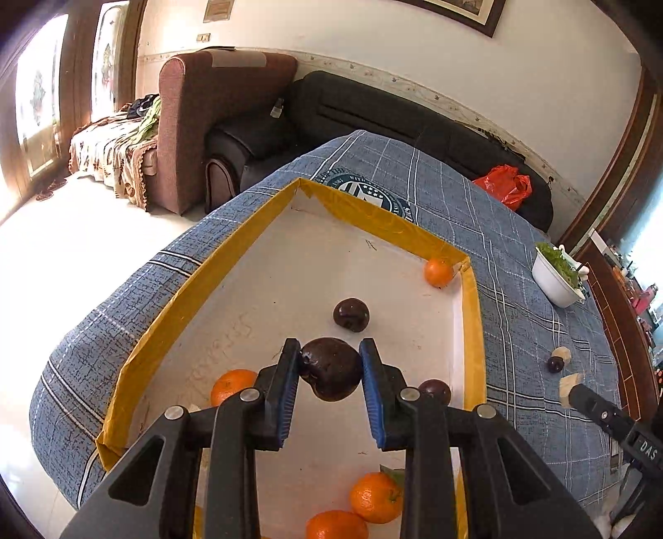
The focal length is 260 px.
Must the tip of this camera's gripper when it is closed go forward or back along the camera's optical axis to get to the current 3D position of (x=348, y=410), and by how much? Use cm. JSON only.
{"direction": "forward", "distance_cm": 3.6}

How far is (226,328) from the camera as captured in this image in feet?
0.587

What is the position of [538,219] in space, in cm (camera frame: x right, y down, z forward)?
(131.1, -37.8, 117.9)

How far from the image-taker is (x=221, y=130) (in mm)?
1024

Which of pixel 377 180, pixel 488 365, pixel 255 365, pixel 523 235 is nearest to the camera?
pixel 255 365

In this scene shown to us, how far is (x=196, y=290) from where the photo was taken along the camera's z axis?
163 millimetres

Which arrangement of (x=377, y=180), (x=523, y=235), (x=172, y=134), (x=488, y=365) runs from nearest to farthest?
1. (x=488, y=365)
2. (x=377, y=180)
3. (x=523, y=235)
4. (x=172, y=134)

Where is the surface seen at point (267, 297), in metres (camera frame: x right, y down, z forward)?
(-0.053, 0.016, 0.209)

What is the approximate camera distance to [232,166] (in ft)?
3.639

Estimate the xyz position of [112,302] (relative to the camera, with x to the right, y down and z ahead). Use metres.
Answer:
(-0.180, 0.019, 0.153)

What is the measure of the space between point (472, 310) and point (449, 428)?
19.7cm

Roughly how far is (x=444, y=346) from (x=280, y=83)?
1718mm

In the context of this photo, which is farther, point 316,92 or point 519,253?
point 316,92

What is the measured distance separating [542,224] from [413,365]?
167.0 cm

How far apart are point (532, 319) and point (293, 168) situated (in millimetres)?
453

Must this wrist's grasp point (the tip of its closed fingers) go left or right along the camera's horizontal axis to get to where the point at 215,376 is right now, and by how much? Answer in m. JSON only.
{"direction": "left", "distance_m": 0.079}

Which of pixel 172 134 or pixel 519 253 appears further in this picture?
pixel 172 134

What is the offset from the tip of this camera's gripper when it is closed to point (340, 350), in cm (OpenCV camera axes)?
(0.5, -0.3, -2.2)

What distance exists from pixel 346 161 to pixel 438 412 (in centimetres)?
45.2

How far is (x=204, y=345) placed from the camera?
0.164 meters

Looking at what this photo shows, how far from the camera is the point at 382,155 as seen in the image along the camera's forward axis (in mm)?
521

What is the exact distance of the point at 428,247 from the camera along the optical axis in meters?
0.293

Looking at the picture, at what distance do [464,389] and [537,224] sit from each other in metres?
1.621

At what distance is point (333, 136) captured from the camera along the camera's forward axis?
4.308 ft

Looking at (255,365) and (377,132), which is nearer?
(255,365)

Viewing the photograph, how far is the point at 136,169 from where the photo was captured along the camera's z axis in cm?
102.9

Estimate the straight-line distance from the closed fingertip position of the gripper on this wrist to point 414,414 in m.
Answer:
0.067
